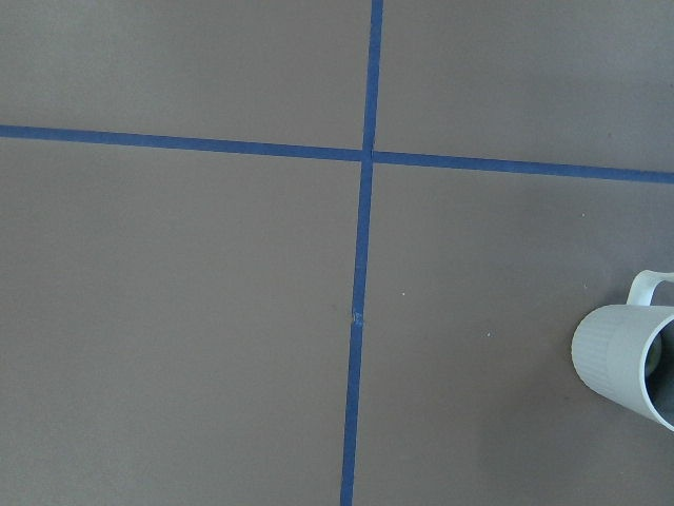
Input: If I'm looking through this camera, how far away is point (x=295, y=178) (m)?
Output: 0.408 m
Input: Tell me the distance from the viewpoint to point (x=397, y=162). Measure in m.
Output: 0.411 m
Input: Let me check the distance from point (x=10, y=331) to point (x=437, y=274). Measure in m.
Output: 0.352 m
